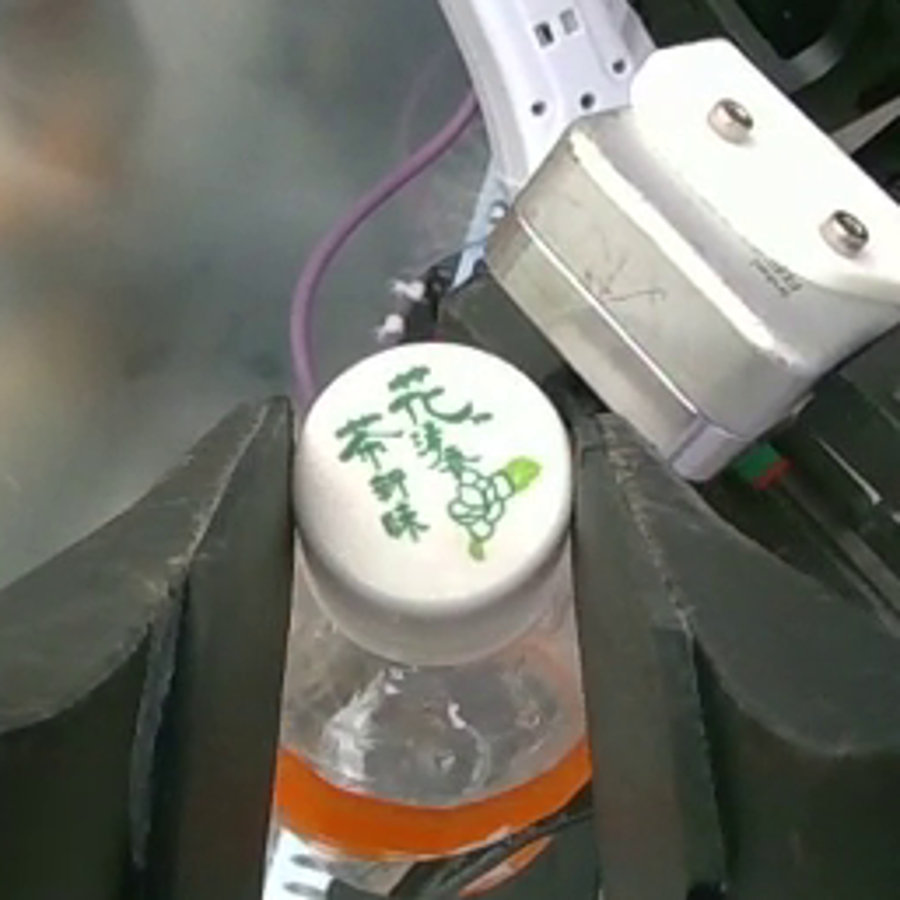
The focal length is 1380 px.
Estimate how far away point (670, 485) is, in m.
0.12
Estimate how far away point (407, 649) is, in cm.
13.7
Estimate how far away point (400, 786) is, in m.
0.17
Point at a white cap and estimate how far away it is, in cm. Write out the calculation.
Position in the image: (432, 450)
Endpoints: (434, 344), (434, 660)
Size in the image = 660 - 344 = 316 px
Actual size ≈ 3.2 cm
Distance from the camera = focal length · actual size / size in the image = 1380 · 3.2 / 316 = 14.0 cm
